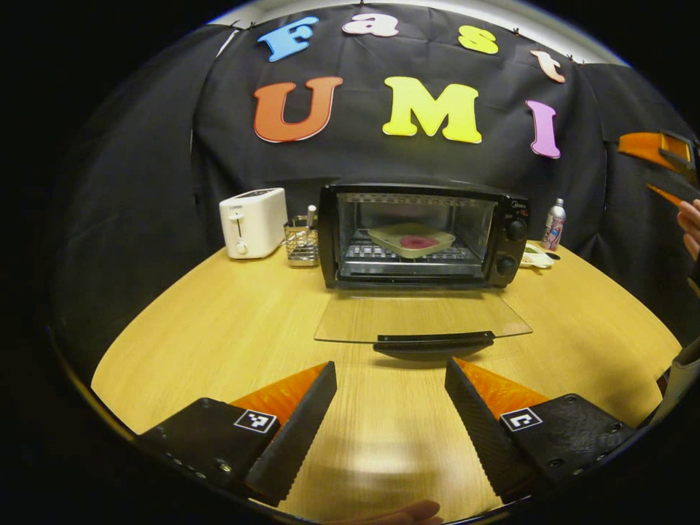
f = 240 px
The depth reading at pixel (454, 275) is 34.9cm.
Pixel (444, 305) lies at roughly 33.1cm from the camera.
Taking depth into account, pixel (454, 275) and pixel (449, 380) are 25.9cm apart.
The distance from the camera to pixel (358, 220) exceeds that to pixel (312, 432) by 46.5cm.
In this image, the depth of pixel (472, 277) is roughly 34.1cm.
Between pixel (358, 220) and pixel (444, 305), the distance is 31.6cm.
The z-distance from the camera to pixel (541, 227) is 65.1cm.
